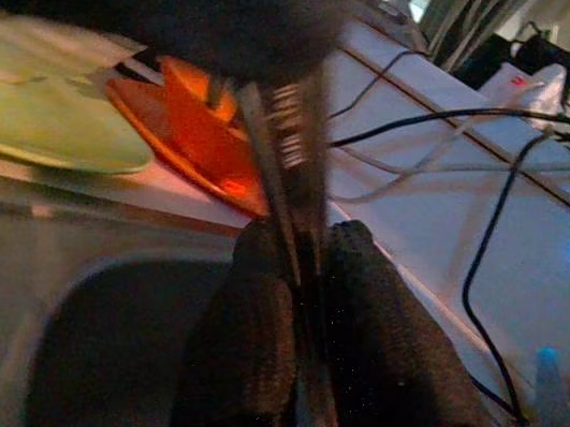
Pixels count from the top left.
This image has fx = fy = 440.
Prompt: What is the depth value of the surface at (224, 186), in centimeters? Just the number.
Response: 37.0

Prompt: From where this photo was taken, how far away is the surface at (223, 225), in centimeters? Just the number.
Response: 32.4

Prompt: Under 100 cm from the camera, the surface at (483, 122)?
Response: yes

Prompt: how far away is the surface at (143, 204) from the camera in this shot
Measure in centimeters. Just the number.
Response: 26.1

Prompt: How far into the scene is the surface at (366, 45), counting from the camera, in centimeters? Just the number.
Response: 54.6

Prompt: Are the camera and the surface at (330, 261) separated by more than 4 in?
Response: no

